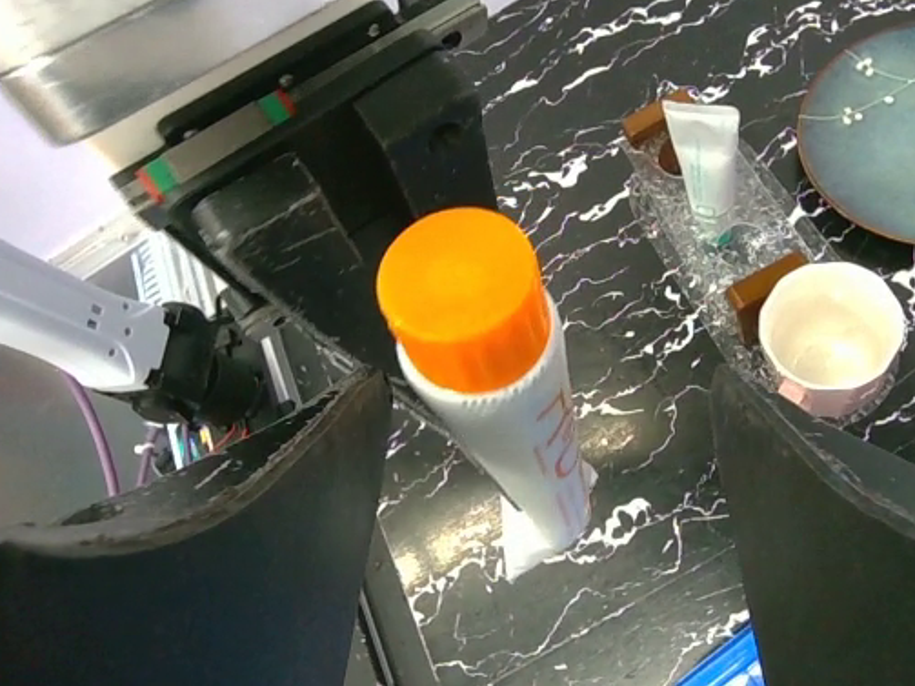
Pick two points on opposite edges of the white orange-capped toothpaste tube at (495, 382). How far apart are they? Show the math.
Real size ~ 2.6 cm
Endpoints: (430, 406), (564, 358)
Apparent size = sqrt((564 - 430)**2 + (406 - 358)**2) = 142 px
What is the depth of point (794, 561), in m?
0.093
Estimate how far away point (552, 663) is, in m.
0.509
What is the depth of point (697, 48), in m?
0.686
